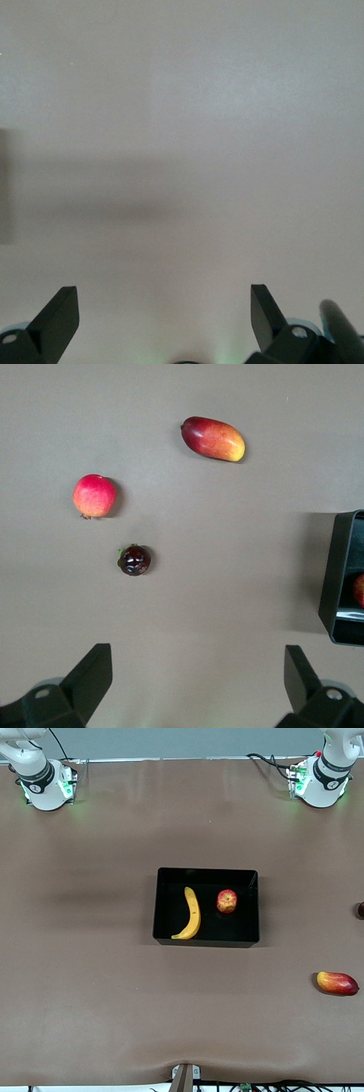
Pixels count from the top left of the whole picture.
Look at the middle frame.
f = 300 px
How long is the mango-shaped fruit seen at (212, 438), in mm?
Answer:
Best guess, 119 millimeters.
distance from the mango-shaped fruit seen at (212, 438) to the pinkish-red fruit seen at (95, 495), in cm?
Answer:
Close to 23.2 centimeters.
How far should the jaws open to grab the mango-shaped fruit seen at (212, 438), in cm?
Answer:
That'd be about 6.5 centimeters.
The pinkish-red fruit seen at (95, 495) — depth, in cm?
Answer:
The pinkish-red fruit seen at (95, 495) sits about 52.4 centimeters away.
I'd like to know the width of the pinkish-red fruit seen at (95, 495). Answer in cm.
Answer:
About 7.4 centimeters.
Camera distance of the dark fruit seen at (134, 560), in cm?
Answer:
Roughly 56.2 centimeters.
